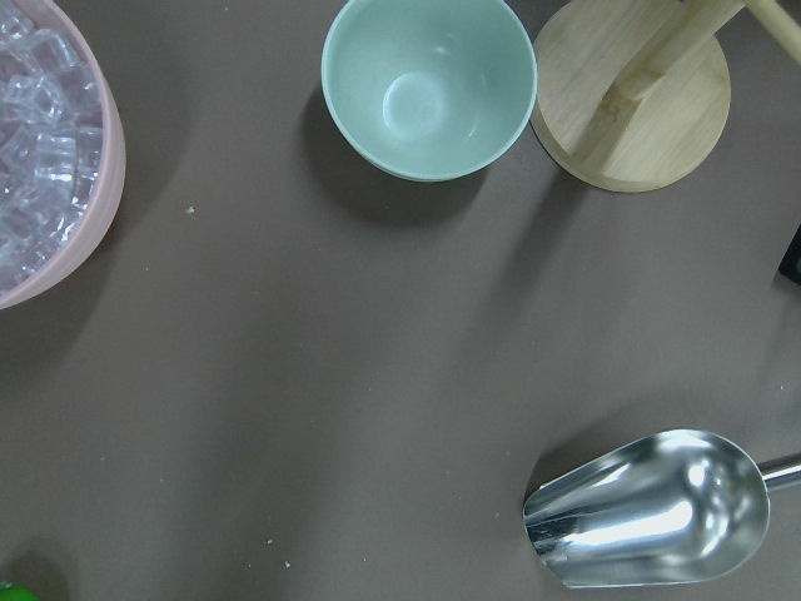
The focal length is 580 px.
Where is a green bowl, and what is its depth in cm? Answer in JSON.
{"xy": [429, 80], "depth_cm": 40.3}
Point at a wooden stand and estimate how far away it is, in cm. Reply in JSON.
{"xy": [635, 88], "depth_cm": 39.3}
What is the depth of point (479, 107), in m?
0.392
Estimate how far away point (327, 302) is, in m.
0.397
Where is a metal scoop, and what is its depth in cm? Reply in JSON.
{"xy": [668, 510], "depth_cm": 37.9}
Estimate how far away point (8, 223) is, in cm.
33.2
